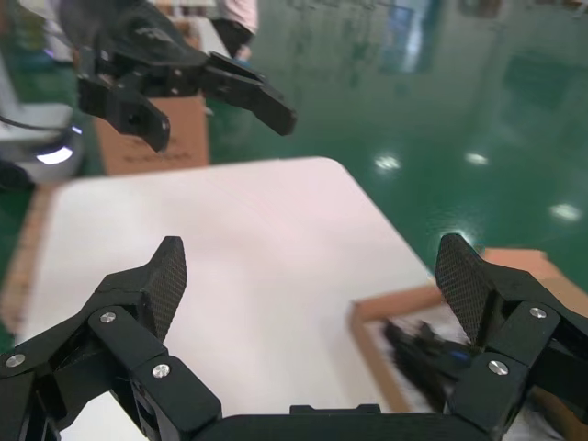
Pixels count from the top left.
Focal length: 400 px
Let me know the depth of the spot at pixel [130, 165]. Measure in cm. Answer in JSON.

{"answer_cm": 142.4}

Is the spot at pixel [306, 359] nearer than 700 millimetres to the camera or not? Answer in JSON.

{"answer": true}

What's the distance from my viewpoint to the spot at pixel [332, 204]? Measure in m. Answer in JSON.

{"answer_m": 0.750}

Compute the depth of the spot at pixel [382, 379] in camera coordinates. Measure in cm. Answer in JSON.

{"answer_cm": 46.6}

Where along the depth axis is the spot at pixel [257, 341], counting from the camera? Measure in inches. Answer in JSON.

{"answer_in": 19.5}

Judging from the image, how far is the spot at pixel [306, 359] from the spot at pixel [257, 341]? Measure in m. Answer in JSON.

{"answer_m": 0.064}

